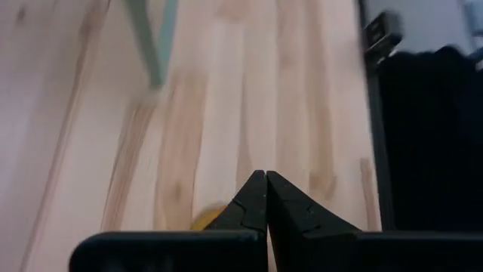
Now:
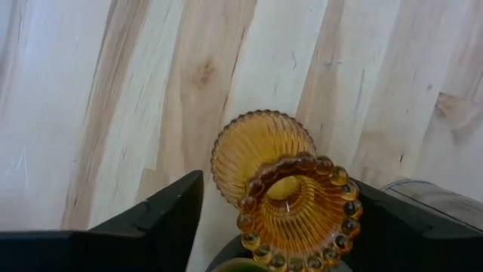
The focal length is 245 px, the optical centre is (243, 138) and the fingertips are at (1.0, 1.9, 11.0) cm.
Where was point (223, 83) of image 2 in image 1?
[189, 195]
